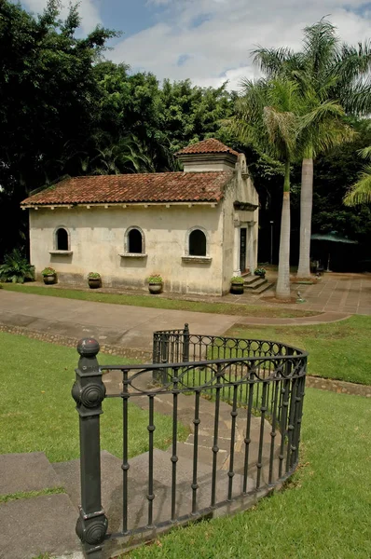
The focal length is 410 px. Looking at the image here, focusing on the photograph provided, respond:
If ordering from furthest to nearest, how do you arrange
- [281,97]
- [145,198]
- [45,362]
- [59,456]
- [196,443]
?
[145,198]
[281,97]
[45,362]
[59,456]
[196,443]

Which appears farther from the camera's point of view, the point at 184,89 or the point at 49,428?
the point at 184,89

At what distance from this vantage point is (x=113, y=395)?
2.46 meters

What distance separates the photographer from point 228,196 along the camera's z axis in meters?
16.6

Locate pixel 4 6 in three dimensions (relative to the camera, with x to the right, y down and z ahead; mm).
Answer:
(-7194, -10856, 16344)

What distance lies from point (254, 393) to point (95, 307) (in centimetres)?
809

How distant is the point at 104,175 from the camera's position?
20.8 metres

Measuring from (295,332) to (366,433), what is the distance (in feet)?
19.4

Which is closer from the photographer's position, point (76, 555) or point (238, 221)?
point (76, 555)

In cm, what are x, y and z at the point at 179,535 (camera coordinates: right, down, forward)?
(-4, 163, 262)

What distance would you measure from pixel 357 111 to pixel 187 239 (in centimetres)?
1074

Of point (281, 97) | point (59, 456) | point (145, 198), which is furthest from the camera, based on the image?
point (145, 198)

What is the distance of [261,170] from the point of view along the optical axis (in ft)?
84.2

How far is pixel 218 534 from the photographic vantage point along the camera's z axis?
8.67 feet

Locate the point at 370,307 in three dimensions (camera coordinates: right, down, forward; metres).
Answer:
(6.53, 1.00, 14.53)

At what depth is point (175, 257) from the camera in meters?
17.2

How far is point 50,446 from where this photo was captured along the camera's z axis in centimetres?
424

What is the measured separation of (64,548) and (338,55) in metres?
22.5

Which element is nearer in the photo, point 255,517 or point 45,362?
point 255,517

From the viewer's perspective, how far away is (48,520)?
2.57 metres

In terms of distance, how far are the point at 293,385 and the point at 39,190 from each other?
19.7 m

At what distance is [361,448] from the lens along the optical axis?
184 inches

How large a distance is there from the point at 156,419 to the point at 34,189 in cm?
1855
